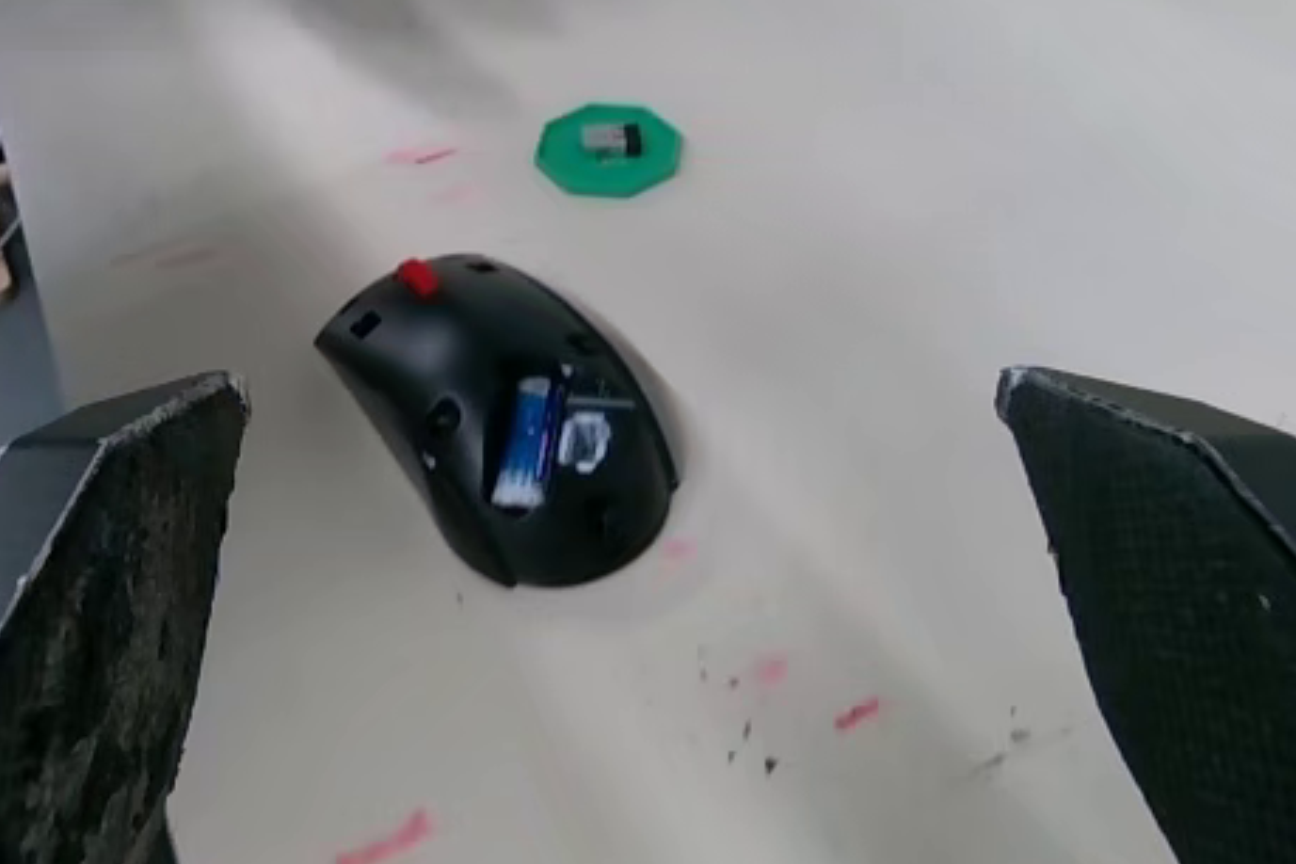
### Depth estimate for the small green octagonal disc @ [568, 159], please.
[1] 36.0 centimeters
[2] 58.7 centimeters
1

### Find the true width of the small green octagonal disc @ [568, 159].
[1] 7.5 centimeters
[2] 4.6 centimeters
2

